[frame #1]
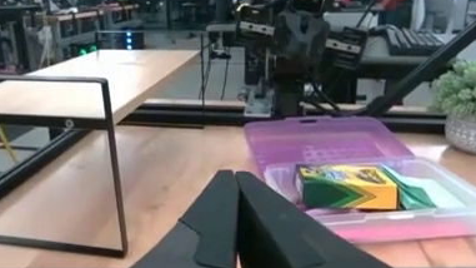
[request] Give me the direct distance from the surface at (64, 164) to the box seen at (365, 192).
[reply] 42.1 cm
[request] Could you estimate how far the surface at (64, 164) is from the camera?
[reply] 58.8 cm
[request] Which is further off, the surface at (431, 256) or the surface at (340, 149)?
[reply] The surface at (340, 149)
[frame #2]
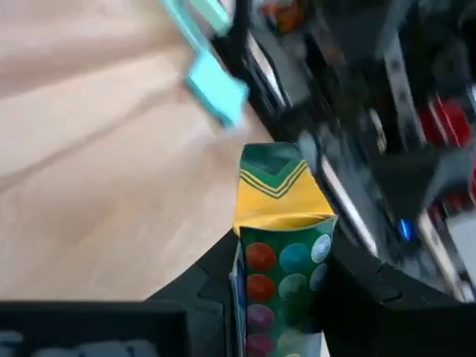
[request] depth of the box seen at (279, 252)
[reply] 7.5 cm
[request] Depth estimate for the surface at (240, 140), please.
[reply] 41.0 cm
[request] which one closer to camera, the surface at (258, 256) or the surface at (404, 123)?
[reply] The surface at (258, 256)
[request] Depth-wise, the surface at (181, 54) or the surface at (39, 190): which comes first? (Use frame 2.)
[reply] The surface at (39, 190)
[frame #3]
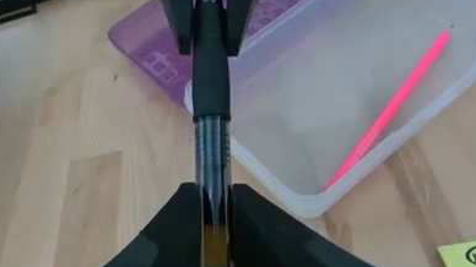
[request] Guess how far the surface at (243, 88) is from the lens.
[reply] 32.8 cm
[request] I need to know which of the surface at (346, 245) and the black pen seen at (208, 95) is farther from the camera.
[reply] The surface at (346, 245)
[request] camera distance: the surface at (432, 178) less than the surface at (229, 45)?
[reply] No
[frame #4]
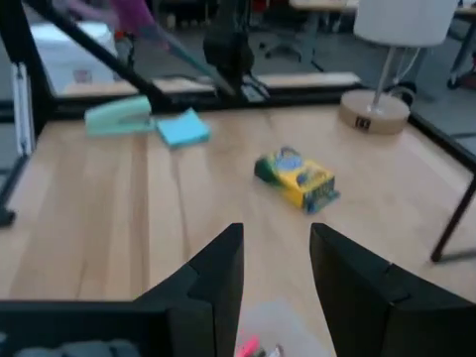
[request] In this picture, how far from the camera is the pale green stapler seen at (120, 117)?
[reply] 57.3 cm
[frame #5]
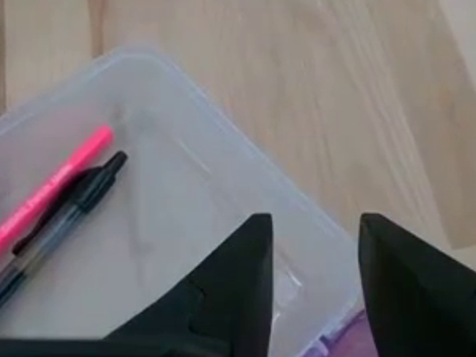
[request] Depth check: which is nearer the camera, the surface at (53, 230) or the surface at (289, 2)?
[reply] The surface at (53, 230)
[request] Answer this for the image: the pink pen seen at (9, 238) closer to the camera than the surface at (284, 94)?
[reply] Yes
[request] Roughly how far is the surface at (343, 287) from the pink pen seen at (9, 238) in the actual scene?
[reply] 13.3 cm
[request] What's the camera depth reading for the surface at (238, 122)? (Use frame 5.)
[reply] 23.8 cm
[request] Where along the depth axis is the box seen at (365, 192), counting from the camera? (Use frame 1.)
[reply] 44.2 cm
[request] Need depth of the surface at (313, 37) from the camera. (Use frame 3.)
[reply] 35.0 cm
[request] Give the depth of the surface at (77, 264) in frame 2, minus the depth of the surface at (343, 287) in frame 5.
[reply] -3.0 cm
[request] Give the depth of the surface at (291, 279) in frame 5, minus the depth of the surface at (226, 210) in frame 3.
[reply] 11.5 cm
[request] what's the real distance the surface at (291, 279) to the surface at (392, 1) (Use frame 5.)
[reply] 17.1 cm
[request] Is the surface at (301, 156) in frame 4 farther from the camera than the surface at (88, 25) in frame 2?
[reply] Yes
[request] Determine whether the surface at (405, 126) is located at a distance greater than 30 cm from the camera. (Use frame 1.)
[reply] Yes
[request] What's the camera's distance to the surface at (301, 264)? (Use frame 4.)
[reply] 37.2 cm
